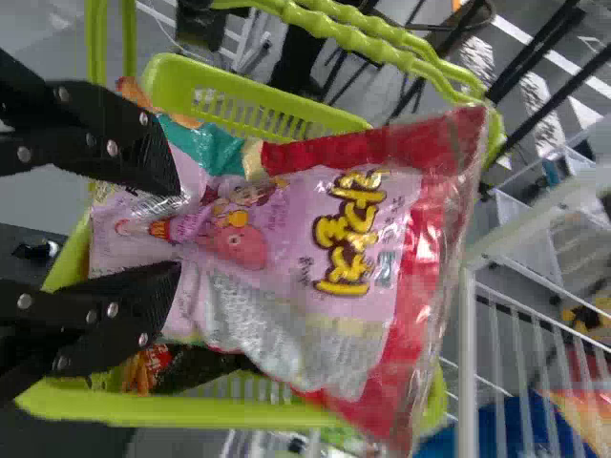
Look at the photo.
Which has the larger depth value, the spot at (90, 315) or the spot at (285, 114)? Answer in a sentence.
Of the spot at (90, 315) and the spot at (285, 114), the one sitting further away is the spot at (285, 114).
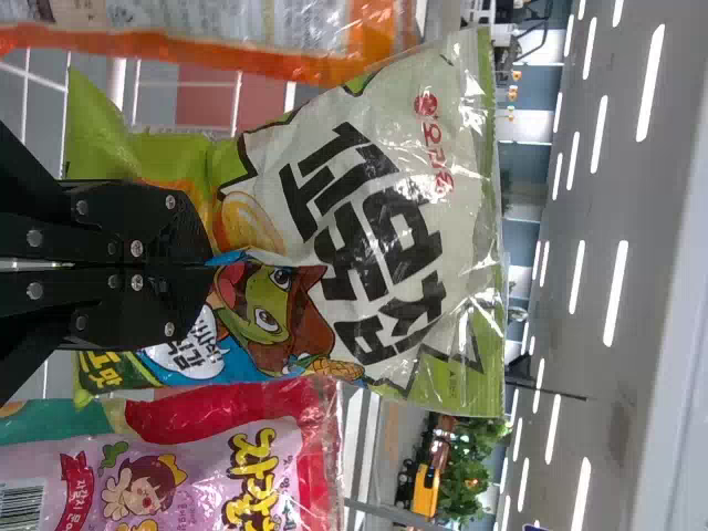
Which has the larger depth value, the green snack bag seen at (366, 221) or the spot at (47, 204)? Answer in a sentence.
Of the green snack bag seen at (366, 221) and the spot at (47, 204), the one sitting further away is the green snack bag seen at (366, 221).
